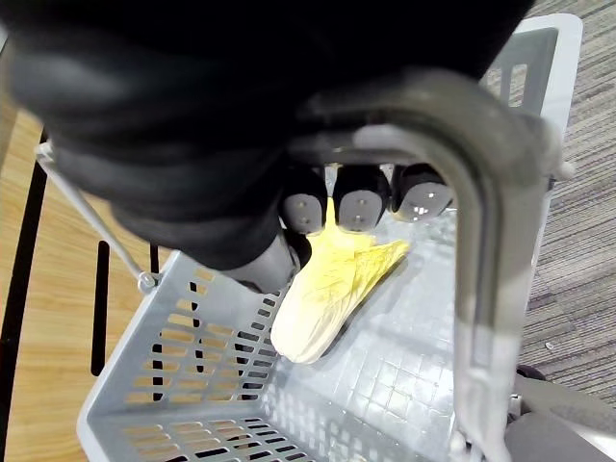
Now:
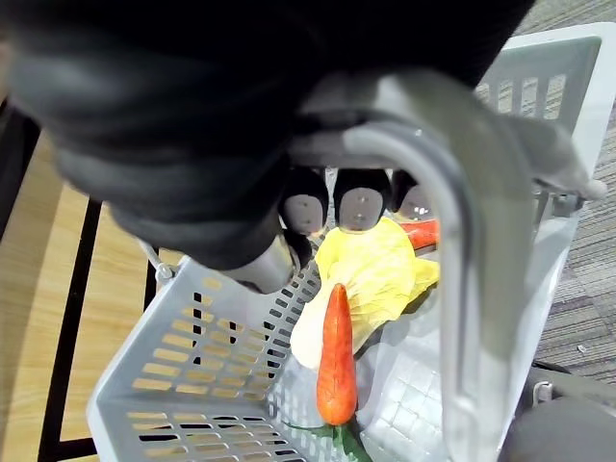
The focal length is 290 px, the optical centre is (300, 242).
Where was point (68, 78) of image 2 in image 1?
on the gripper
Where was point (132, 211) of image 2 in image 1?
on the gripper
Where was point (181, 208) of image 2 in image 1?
on the gripper
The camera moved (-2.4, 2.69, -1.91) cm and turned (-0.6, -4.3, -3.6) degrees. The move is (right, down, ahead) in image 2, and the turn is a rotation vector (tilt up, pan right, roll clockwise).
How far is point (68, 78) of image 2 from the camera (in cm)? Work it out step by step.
Match in image 1: it moves with the camera, so can't triangulate
Depth by eye ≈ 4.1 cm
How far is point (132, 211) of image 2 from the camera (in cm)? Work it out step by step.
Match in image 1: it moves with the camera, so can't triangulate
Depth by eye ≈ 6.2 cm
